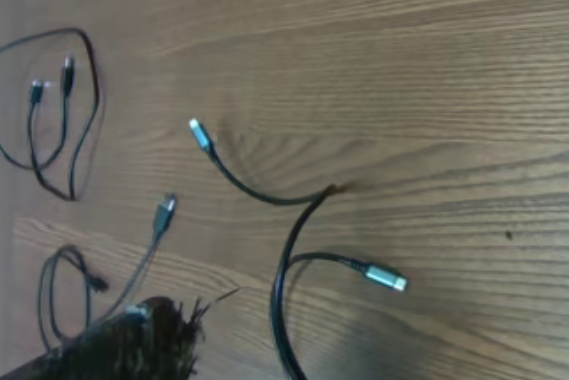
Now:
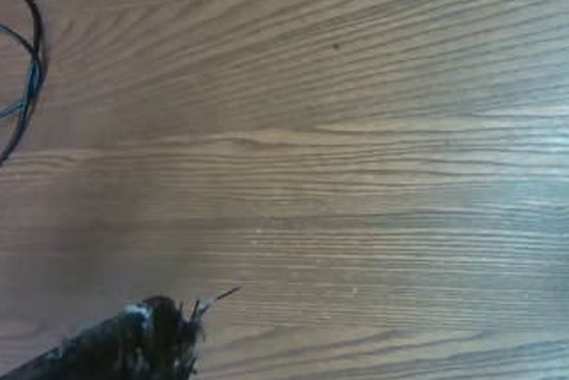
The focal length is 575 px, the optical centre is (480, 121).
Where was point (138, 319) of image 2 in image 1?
on the gripper
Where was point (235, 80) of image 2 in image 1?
[391, 244]
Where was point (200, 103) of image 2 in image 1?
[353, 260]
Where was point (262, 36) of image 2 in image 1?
[423, 199]
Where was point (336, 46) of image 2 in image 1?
[509, 235]
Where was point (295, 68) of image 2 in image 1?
[458, 248]
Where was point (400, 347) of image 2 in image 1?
out of view
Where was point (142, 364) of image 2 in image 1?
on the gripper
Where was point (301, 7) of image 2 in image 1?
[470, 174]
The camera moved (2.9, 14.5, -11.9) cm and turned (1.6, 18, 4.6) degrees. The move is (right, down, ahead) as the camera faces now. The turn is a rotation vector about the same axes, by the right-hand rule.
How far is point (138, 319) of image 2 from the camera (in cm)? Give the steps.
Same point in image 1: it moves with the camera, so can't triangulate
Depth ≈ 8.0 cm
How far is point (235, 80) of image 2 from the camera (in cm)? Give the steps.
Same point in image 1: (391, 244)
Lens distortion: small
With the camera's turn undone = (391, 244) rotated by (-1.6, -18, -4.6) degrees = (201, 290)
Parallax in y = 290 - 80 = 210 px
Pixels from centre = 290 - 121 = 169 px
Depth = (focal length * move down - pixels from centre * move ahead) / parallax = (575 * 14.5 - 169 * (-11.9)) / 210 = (8337.5 - (-2011.1)) / 210 = 10348.6 / 210 = 49.3 cm
